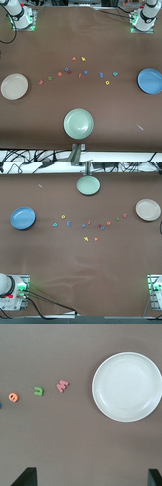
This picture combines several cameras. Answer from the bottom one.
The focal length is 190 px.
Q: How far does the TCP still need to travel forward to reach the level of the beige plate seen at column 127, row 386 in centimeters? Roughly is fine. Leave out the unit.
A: 39
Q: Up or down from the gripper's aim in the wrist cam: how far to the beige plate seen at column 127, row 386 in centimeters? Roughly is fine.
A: up by 7
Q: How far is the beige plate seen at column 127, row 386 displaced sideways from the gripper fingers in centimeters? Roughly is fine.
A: right by 7
